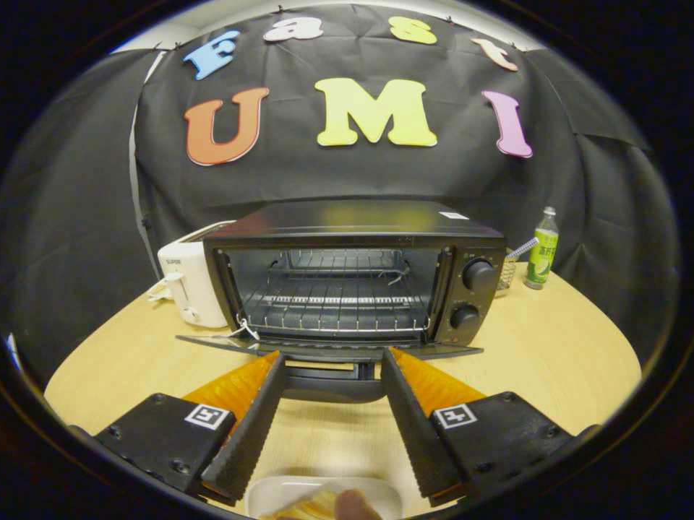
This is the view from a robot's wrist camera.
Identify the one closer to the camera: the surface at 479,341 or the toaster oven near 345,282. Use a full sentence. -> Comparing the surface at 479,341 and the toaster oven near 345,282, the smaller distance from the camera belongs to the surface at 479,341.
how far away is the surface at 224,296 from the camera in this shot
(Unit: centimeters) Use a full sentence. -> The camera is separated from the surface at 224,296 by 25.5 centimeters.
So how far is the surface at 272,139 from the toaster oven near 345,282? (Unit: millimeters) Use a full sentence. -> From the surface at 272,139 to the toaster oven near 345,282 it is 516 millimeters.
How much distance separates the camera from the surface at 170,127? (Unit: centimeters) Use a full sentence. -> The surface at 170,127 lies at roughly 52.5 centimeters from the camera.
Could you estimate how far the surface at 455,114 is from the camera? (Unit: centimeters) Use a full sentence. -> In camera coordinates, the surface at 455,114 has a depth of 54.0 centimeters.
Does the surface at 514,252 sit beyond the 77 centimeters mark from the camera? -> no
